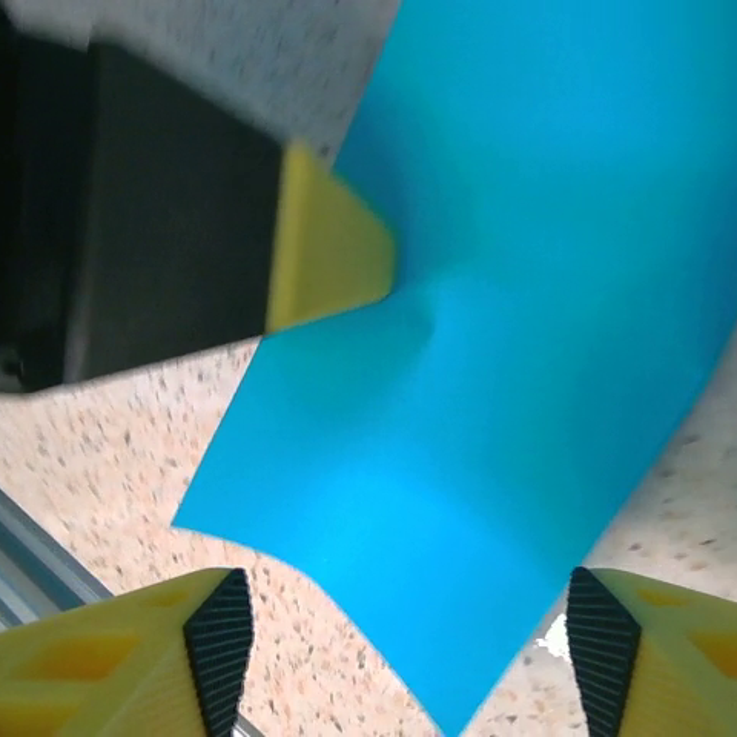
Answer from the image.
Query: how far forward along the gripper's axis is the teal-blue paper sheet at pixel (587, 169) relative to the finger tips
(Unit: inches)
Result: 3.3 inches more.
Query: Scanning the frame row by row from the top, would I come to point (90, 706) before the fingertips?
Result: No.
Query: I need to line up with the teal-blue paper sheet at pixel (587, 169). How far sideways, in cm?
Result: Maybe 4.4 centimeters to the right.
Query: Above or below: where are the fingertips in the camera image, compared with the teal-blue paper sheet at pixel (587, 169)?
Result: In the camera image, the fingertips are below the teal-blue paper sheet at pixel (587, 169).
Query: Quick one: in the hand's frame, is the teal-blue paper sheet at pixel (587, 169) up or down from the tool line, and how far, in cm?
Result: Move 5.2 centimeters up.
